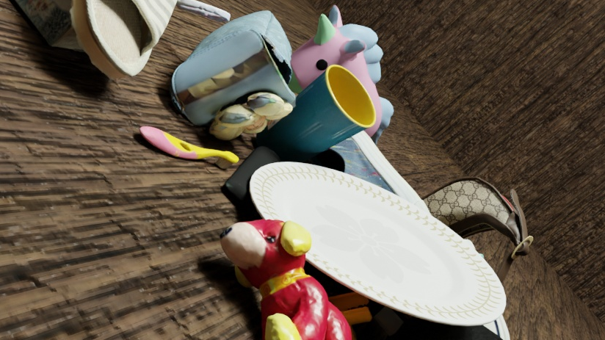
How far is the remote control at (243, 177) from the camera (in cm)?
66.2
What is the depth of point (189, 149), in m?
0.58
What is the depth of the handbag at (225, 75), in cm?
71.6
